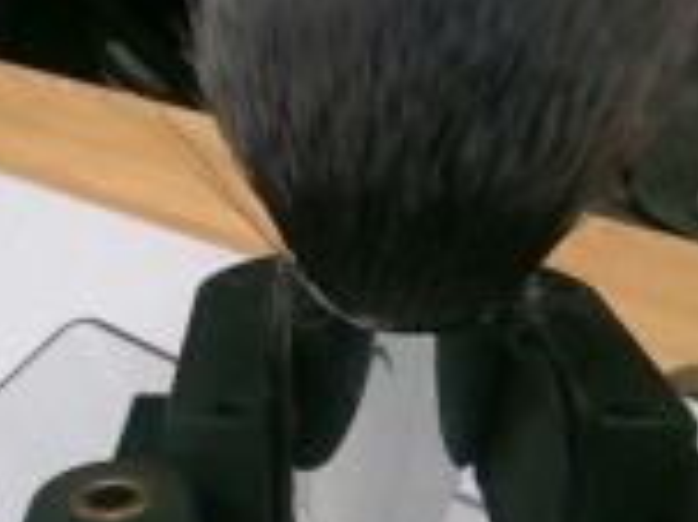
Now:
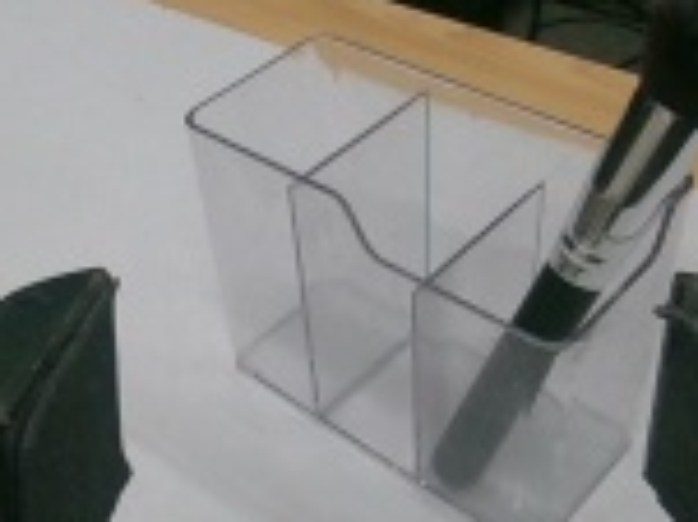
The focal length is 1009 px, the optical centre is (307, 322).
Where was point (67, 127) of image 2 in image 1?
out of view
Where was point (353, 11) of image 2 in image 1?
[191, 137]
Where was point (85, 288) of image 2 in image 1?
on the gripper
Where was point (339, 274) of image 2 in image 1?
out of view
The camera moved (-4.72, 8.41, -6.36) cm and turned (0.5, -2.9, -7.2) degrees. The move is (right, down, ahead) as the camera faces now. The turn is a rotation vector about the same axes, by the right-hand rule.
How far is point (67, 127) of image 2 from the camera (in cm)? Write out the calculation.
Match in image 1: out of view, so can't triangulate
Depth ≈ 47.5 cm
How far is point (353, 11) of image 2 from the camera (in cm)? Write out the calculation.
Match in image 1: (191, 137)
Lens distortion: small
With the camera's turn undone = (191, 137) rotated by (-0.5, 2.9, 7.2) degrees = (266, 137)
Shift in y = 137 - 11 = 126 px
Pixels from centre = 137 - 322 = -185 px
Depth = (focal length * move down - pixels from centre * move ahead) / shift = (1009 * 8.41 - (-185) * (-6.36)) / 126 = (8485.69 - 1176.6) / 126 = 7309.09 / 126 = 58.0 cm
